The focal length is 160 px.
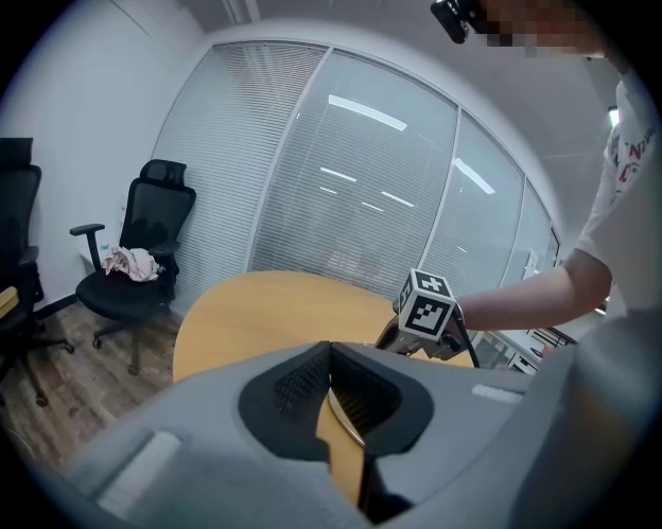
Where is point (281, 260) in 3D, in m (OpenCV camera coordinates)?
(-0.309, -0.027, 0.976)

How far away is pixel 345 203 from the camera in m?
0.92

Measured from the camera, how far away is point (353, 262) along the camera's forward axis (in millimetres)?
1007

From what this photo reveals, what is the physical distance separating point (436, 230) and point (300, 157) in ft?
3.32

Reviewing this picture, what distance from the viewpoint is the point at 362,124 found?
810mm

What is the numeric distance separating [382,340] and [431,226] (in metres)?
0.99

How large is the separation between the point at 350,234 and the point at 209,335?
0.86 meters

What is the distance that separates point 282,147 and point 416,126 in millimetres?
917

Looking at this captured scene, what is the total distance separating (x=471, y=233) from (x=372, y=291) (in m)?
0.93

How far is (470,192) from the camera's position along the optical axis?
3.087 ft

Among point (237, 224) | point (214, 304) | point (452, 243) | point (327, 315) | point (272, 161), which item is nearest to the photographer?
point (214, 304)

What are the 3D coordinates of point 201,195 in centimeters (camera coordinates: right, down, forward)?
(-85.7, -45.5, 83.1)

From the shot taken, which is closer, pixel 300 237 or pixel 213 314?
pixel 213 314

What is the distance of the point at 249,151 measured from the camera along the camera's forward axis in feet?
2.61

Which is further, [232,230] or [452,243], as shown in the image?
[452,243]

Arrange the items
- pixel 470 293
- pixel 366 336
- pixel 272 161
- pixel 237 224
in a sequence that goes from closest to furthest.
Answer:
pixel 366 336 < pixel 272 161 < pixel 237 224 < pixel 470 293

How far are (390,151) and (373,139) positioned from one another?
0.13 m

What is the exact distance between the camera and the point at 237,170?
0.82 meters

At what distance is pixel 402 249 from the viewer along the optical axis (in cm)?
100.9

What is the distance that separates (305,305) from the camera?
0.53 metres

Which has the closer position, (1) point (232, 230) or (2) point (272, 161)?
(2) point (272, 161)

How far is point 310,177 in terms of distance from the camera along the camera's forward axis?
0.88 m

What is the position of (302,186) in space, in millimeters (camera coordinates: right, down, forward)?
(-166, -467, 885)
